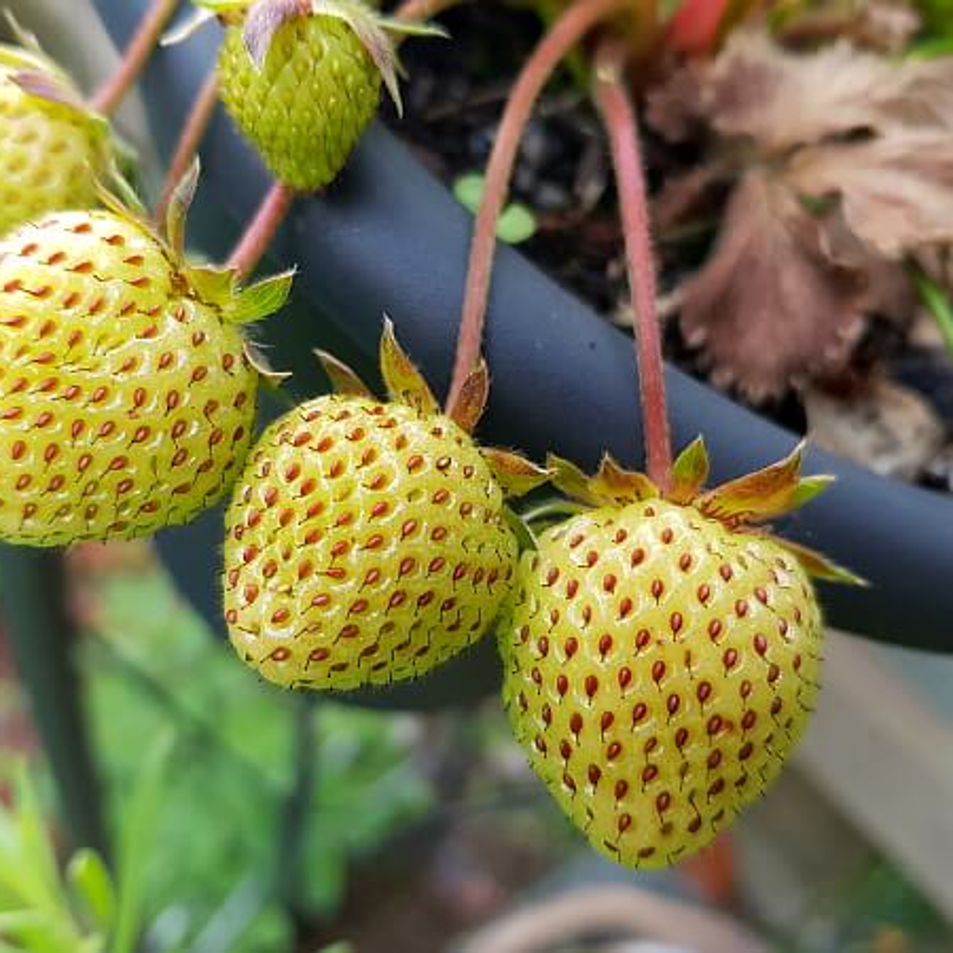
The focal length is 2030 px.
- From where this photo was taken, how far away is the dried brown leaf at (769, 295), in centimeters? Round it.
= 21
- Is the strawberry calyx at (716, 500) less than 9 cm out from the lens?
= No.
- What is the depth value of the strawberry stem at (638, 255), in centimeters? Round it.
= 18
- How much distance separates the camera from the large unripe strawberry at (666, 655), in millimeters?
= 159
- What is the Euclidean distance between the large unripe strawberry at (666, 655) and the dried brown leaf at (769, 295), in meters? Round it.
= 0.06
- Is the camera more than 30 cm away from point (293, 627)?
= No.
